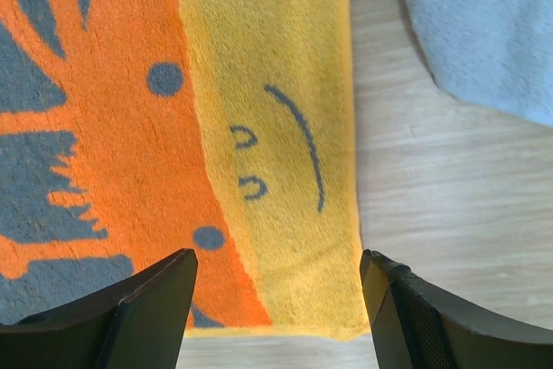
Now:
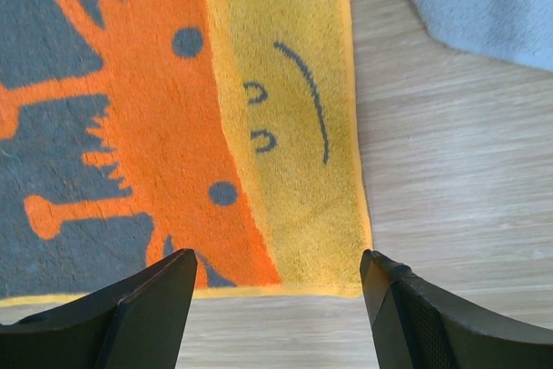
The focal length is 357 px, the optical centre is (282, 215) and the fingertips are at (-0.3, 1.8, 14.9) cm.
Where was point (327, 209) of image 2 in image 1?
[321, 257]
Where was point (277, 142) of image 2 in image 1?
[268, 189]
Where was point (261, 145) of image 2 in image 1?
[250, 193]
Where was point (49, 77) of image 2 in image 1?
[2, 110]
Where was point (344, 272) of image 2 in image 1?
[338, 316]
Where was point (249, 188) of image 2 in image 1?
[237, 234]
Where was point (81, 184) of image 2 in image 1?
[48, 225]
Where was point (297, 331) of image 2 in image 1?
[288, 367]
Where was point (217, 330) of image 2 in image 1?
[205, 365]
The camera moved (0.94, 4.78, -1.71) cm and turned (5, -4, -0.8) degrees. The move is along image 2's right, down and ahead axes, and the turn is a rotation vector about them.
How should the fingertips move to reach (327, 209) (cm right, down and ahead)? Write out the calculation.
Same point in image 1: (321, 257)
Lens distortion: small
Without the rotation = (321, 257) rotated by (-5, 4, 0.8) degrees = (346, 290)
Parallax in y = 290 − 209 = 81 px
Pixels from centre = 290 − 215 = 75 px
Depth = (focal length × move down − pixels from centre × move ahead) / parallax = (357 × 4.78 − 75 × (-1.71)) / 81 = (1706.46 − (-128.25)) / 81 = 1834.71 / 81 = 22.7 cm
Right of the camera = (x − centre x) × depth / focal length = (327 − 282) × 22.7 / 357 = 2.9 cm
Down from the camera = (y − centre y) × depth / focal length = (209 − 215) × 22.7 / 357 = -0.4 cm
From the fingertips = (right, down, depth) − fingertips = (2.9, -0.4, 22.7) − (-0.3, 1.8, 14.9) = (3.2, -2.2, 7.8) cm
Between the fingers? no
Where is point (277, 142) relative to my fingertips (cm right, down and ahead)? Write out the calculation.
Same point in image 1: (268, 189)
Lens distortion: small
Without the rotation = (268, 189) rotated by (-5, 4, 0.8) degrees = (293, 220)
Parallax in y = 220 − 142 = 78 px
Pixels from centre = 220 − 215 = 5 px
Depth = (focal length × move down − pixels from centre × move ahead) / parallax = (357 × 4.78 − 5 × (-1.71)) / 78 = (1706.46 − (-8.55)) / 78 = 1715.01 / 78 = 22.0 cm
Right of the camera = (x − centre x) × depth / focal length = (277 − 282) × 22.0 / 357 = -0.3 cm
Down from the camera = (y − centre y) × depth / focal length = (142 − 215) × 22.0 / 357 = -4.5 cm
From the fingertips = (right, down, depth) − fingertips = (-0.3, -4.5, 22.0) − (-0.3, 1.8, 14.9) = (0.0, -6.3, 7.1) cm
Between the fingers? no
